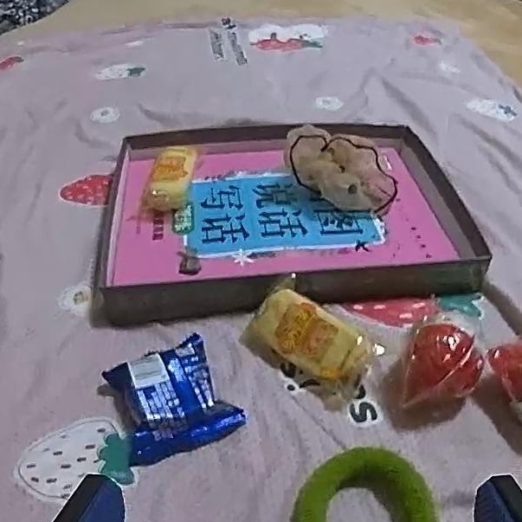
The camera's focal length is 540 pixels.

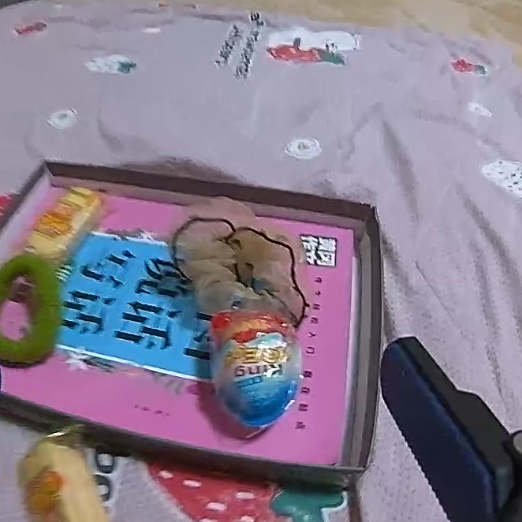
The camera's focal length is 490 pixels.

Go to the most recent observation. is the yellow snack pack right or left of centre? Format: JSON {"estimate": "left"}
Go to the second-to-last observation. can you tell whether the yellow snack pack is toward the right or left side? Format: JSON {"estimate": "left"}
